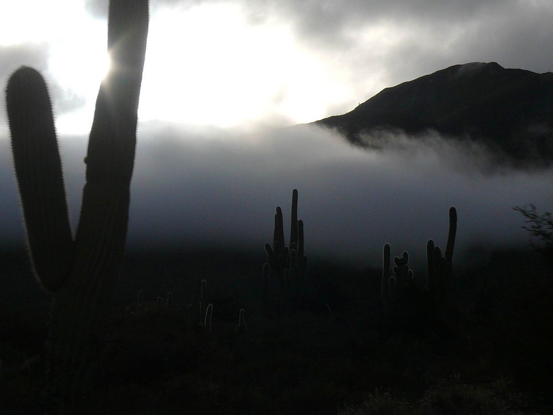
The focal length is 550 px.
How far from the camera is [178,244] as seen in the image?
229 feet

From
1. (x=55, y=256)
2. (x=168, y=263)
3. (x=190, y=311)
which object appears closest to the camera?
(x=55, y=256)

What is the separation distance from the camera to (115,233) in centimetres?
796

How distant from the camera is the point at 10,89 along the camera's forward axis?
26.0 ft

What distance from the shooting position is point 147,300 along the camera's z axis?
43469 mm

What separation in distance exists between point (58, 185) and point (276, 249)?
24803 millimetres

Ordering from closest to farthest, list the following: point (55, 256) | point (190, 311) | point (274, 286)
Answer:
1. point (55, 256)
2. point (190, 311)
3. point (274, 286)

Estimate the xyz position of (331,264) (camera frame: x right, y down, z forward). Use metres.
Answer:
(5.58, 5.75, 56.12)

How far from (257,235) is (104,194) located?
6921 cm

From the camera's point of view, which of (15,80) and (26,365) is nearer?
(15,80)

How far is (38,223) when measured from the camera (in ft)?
25.3

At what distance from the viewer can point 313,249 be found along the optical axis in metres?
69.4

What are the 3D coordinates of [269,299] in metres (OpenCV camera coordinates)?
(-0.42, 5.18, 31.34)

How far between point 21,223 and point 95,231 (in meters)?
1.14

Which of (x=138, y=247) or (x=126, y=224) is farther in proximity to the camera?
(x=138, y=247)

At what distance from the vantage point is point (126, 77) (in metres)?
8.39

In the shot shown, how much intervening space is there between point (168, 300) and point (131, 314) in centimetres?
489

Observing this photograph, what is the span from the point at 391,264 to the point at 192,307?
31.8 meters

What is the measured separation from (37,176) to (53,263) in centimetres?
122

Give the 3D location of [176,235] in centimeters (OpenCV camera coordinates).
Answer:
(-1383, 387, 7669)

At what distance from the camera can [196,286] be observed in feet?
103

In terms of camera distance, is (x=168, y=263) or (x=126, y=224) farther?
(x=168, y=263)

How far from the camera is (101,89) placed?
8.28m
